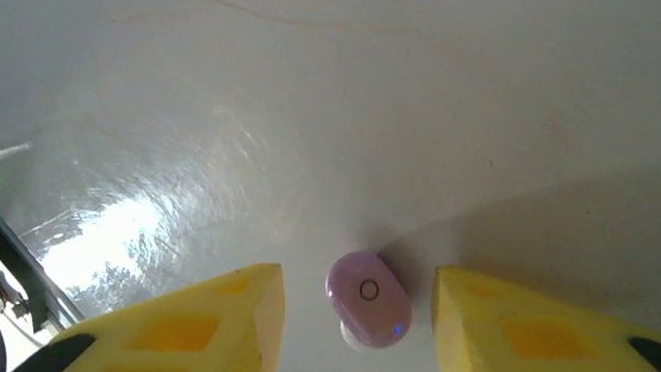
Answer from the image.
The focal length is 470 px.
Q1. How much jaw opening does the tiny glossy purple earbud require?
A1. 1.4 centimeters

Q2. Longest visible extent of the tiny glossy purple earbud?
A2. 2.1 centimeters

